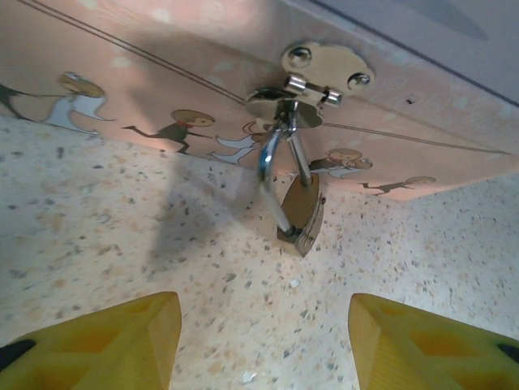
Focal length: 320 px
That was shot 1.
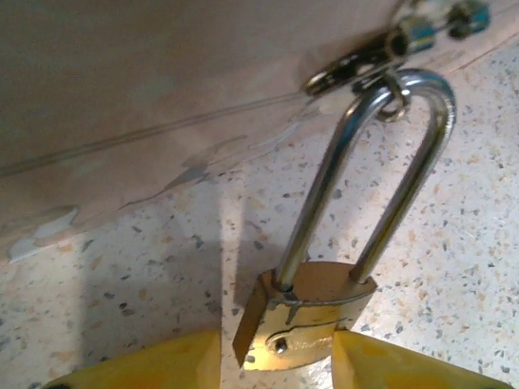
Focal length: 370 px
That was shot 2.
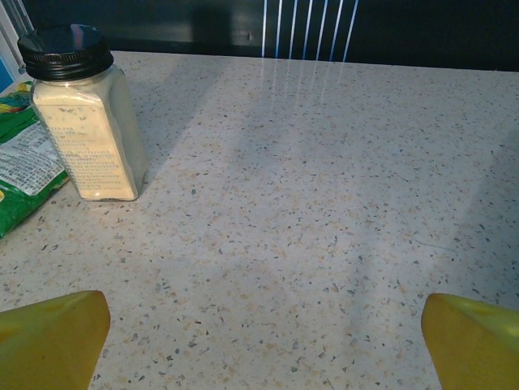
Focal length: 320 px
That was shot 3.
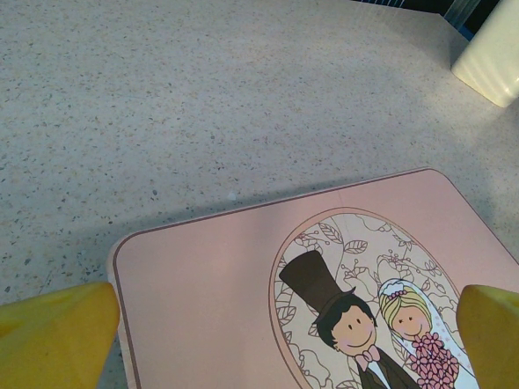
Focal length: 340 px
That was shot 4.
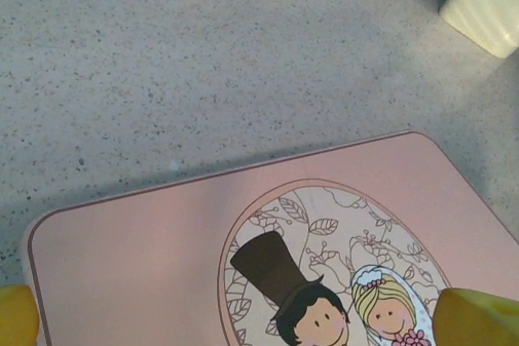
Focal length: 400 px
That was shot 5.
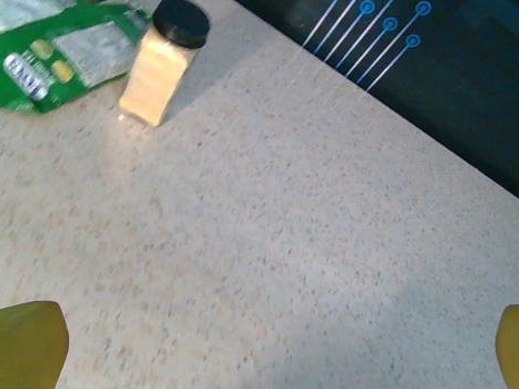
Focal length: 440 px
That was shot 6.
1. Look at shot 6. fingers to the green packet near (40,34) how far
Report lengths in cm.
Approx. 34.9cm.
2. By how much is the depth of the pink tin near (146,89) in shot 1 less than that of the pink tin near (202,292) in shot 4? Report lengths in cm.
7.2cm.
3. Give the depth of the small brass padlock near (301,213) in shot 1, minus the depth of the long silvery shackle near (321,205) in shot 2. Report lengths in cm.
5.4cm.
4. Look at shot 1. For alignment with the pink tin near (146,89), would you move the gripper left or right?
Left.
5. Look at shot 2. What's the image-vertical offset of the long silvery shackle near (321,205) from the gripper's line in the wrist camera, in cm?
Up: 4.4cm.
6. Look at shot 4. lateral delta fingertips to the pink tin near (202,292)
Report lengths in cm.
Left: 3.8cm.
